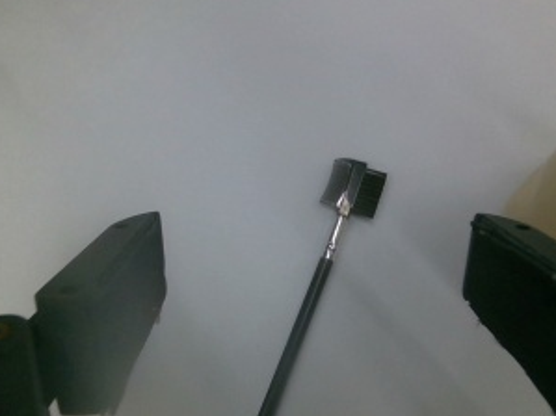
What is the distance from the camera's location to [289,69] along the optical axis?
0.704ft

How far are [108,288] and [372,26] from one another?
20.3 cm

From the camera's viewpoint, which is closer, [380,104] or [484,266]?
[484,266]

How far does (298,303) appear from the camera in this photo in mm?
171

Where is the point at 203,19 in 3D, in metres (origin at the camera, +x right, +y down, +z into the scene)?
(-0.043, -0.110, 0.235)

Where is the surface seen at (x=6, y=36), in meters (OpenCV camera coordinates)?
(-0.169, -0.107, 0.250)

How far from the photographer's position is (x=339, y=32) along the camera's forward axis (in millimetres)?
220

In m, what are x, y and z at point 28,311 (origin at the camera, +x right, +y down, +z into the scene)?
(-0.114, 0.047, 0.184)

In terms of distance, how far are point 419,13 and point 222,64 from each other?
11.0cm

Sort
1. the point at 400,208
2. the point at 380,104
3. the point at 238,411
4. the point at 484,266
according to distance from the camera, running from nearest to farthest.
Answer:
the point at 484,266 < the point at 238,411 < the point at 400,208 < the point at 380,104

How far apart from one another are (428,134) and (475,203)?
39mm

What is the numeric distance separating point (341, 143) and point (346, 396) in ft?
0.366

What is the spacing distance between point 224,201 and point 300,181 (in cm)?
3.7

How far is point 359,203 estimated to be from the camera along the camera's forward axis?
0.592 feet

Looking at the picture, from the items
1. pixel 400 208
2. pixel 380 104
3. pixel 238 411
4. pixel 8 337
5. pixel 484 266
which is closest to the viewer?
pixel 8 337

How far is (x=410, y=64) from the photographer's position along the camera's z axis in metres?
0.207

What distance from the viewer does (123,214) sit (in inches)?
7.71

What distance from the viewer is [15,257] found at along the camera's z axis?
19.5cm

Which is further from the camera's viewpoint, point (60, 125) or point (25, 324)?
point (60, 125)

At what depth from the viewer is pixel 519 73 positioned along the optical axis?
197 millimetres

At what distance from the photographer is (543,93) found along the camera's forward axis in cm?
19.1

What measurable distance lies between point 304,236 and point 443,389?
0.081m
